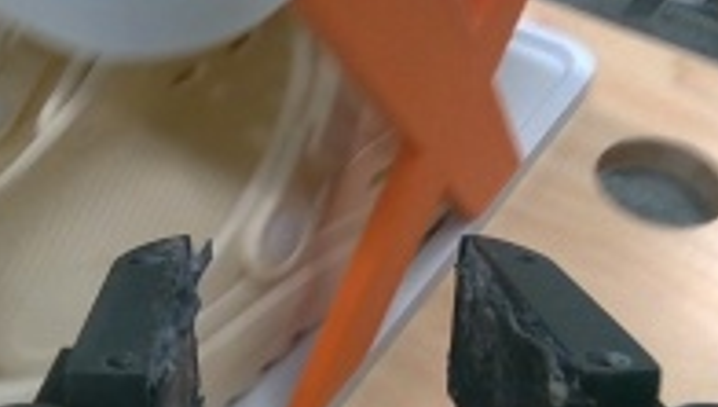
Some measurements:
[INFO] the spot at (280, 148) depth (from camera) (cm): 20.8
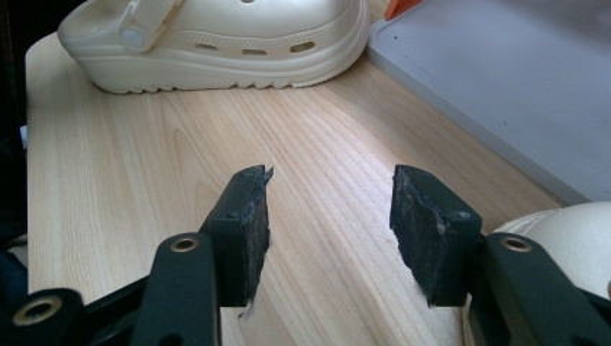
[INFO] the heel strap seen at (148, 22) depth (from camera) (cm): 22.3
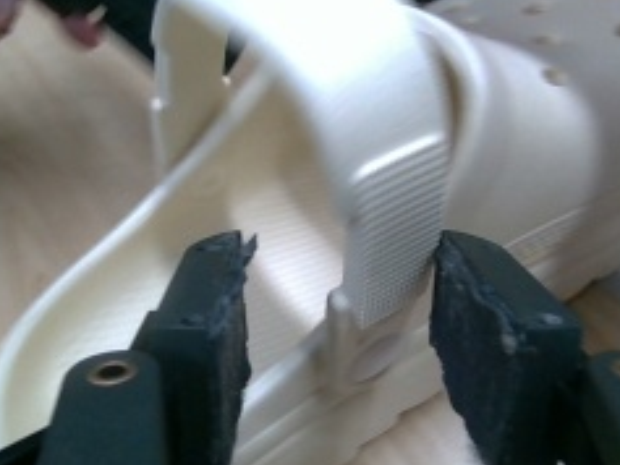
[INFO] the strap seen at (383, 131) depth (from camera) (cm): 10.4
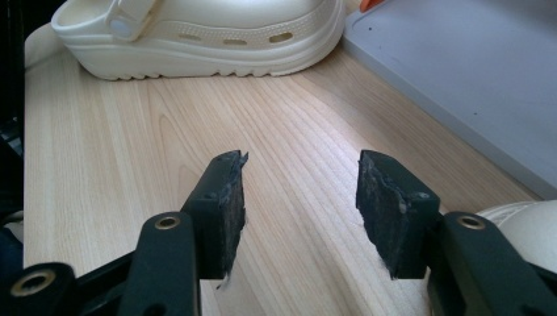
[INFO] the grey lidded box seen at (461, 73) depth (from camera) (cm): 19.2
